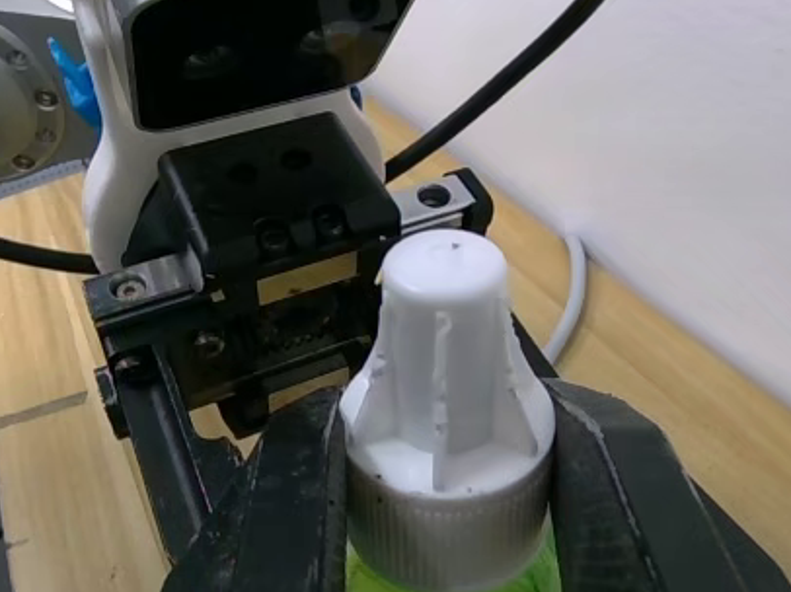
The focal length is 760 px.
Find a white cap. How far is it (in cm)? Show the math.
Position in the image: (449, 417)
Edge pixels: (344, 420), (552, 407)
Size in pixels = sqrt((552 - 344)^2 + (420 - 407)^2) = 208 px
Real size: about 2.4 cm
Depth = focal length * real size / size in pixels = 760 * 2.4 / 208 = 8.8 cm
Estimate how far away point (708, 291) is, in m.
0.35
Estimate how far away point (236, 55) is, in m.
0.11
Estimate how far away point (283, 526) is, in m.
0.07
